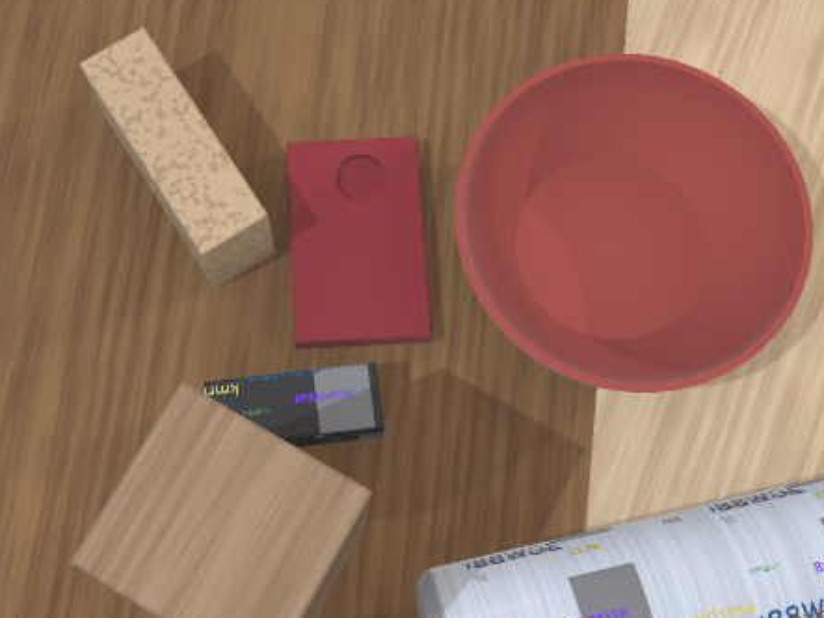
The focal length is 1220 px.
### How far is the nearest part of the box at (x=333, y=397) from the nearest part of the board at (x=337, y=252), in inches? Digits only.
0.4

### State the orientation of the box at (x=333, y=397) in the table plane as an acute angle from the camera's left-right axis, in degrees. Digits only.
8

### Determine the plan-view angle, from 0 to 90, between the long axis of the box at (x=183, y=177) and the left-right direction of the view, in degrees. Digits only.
56

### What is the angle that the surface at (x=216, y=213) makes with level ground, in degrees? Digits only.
0

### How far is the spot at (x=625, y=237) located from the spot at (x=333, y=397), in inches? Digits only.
4.6

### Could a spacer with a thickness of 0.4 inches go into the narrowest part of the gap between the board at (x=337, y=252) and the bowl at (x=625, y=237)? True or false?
True

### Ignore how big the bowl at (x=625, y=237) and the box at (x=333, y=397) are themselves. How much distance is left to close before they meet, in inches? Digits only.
1.5

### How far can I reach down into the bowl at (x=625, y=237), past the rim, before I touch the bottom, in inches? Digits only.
1.3

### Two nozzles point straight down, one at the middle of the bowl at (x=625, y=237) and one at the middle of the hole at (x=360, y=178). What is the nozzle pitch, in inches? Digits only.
3.5

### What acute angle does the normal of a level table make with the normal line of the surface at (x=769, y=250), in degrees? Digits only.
57

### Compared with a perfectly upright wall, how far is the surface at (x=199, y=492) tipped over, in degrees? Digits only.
90

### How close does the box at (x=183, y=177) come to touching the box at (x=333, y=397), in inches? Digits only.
1.4

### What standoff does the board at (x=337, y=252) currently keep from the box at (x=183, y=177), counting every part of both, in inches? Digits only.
0.2

